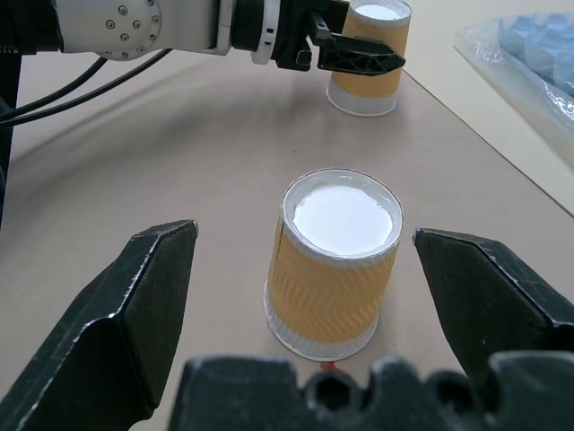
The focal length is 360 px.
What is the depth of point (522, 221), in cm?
26.5
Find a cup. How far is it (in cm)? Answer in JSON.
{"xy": [340, 261], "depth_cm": 14.9}
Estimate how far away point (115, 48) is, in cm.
25.1
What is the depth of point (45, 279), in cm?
21.4
